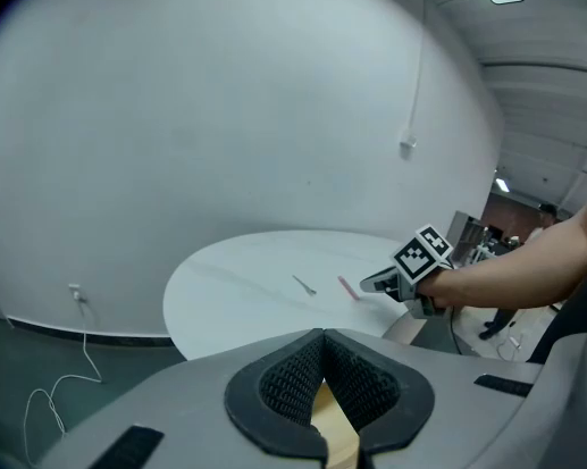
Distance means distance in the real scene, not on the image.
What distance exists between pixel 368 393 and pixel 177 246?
0.844 meters

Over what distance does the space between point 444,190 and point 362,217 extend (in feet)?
2.850

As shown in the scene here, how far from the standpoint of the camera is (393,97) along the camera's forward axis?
687 millimetres

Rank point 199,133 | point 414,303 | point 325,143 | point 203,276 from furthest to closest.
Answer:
point 325,143 > point 199,133 > point 203,276 > point 414,303

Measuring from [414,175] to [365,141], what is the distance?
46.3 cm

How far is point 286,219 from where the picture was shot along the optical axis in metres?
0.803

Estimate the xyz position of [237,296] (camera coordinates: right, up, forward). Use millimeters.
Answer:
(-127, -138, 366)

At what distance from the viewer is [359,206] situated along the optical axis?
2.903 ft

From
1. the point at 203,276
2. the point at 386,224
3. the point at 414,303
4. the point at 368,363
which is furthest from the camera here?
the point at 386,224

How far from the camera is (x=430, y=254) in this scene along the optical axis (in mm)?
217

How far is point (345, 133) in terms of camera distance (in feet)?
2.350

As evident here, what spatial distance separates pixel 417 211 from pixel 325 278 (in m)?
1.017

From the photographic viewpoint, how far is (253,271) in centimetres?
46.3

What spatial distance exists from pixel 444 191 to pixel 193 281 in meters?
1.668

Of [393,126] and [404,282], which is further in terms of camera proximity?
[393,126]

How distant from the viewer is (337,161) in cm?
76.1

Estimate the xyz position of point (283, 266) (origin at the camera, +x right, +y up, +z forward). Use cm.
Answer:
(-3.2, -9.5, 51.1)

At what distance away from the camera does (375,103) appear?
0.685 metres

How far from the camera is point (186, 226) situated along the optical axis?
2.240 feet

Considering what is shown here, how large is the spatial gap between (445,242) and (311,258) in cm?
40.8

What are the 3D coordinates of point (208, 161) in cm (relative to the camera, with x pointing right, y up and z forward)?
(-33.1, 28.0, 62.0)

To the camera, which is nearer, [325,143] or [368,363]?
[368,363]

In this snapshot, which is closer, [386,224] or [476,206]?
[386,224]
